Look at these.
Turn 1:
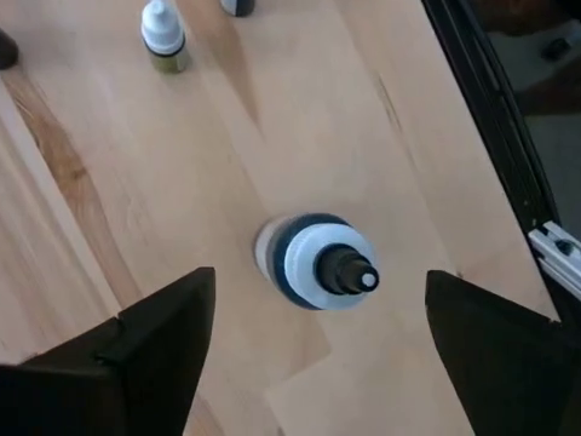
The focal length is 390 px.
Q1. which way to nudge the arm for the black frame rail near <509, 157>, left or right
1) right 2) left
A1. 1

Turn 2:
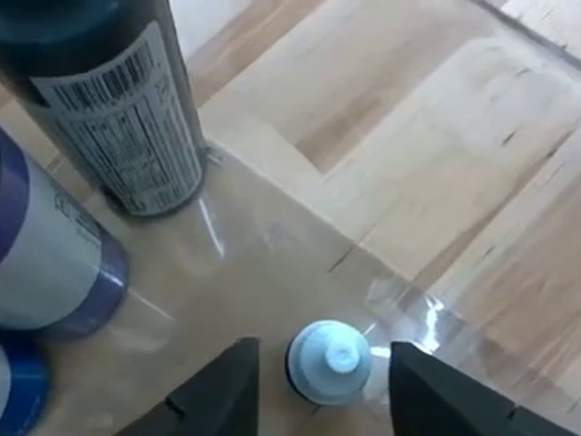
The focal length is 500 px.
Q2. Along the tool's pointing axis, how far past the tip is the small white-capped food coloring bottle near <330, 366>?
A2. 11 mm

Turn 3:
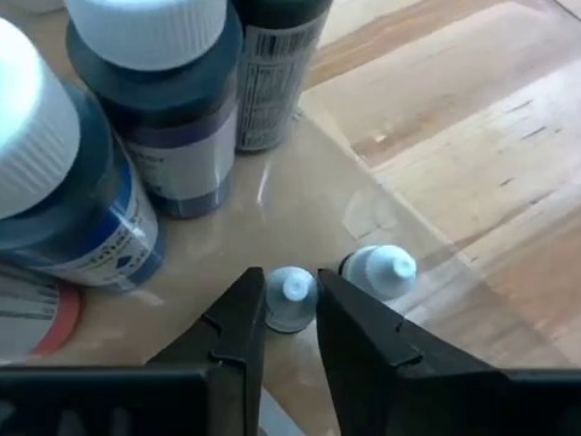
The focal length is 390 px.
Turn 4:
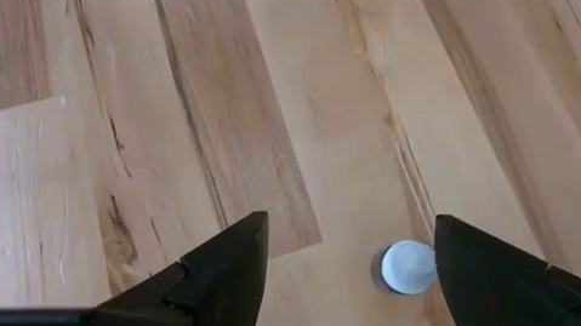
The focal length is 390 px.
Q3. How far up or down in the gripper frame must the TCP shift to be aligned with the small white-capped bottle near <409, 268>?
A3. 19 mm down

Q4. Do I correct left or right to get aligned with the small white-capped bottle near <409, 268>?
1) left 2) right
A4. 2

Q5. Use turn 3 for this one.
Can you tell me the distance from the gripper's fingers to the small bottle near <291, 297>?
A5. 9 mm

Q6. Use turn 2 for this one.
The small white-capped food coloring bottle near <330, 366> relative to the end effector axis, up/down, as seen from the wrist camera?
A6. 6 mm down

